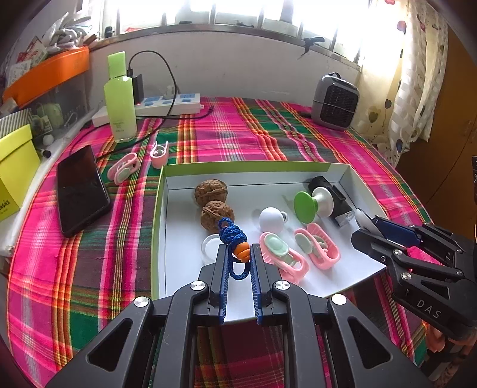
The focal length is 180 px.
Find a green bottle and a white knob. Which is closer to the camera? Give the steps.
Green bottle: pixel (120, 98), depth ~ 20.5 cm
White knob: pixel (270, 219), depth ~ 16.2 cm
Compare the depths: 16.2 < 20.5
Closer to the camera: white knob
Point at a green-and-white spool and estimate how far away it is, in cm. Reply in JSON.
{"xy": [304, 206], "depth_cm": 17.8}
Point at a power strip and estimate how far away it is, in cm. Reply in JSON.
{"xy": [167, 103], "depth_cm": 31.9}
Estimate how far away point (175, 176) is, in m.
0.184
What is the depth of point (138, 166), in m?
0.216
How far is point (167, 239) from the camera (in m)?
0.157
